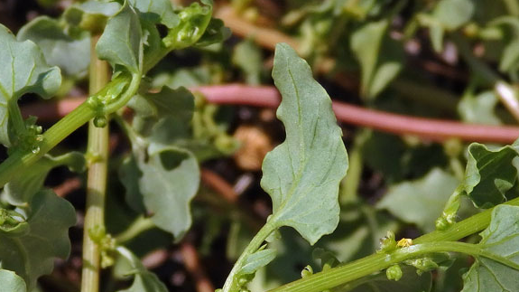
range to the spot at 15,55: 22 cm
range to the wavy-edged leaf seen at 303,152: 21 cm
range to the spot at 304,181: 21 cm
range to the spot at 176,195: 27 cm
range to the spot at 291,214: 21 cm
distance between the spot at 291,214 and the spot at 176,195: 6 cm
